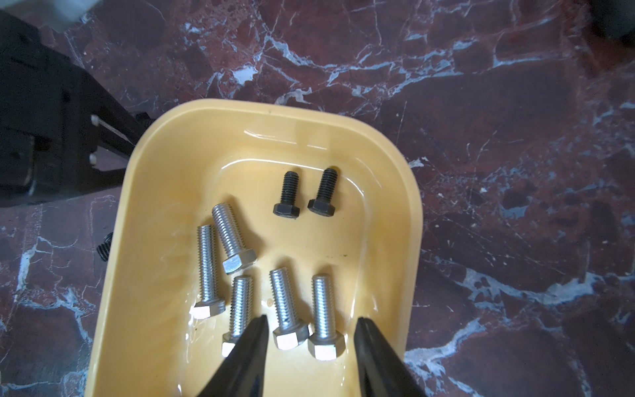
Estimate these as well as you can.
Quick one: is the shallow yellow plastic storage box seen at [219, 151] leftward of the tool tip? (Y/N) Y
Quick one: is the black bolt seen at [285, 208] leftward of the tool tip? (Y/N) Y
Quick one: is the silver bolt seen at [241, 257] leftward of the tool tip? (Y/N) Y
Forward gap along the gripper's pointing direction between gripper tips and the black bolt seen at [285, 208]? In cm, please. 8.1 cm
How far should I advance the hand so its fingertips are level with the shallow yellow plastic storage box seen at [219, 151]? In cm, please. 10.7 cm
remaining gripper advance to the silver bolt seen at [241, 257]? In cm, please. 6.4 cm
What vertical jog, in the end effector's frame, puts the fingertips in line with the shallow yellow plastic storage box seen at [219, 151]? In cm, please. 4.2 cm up
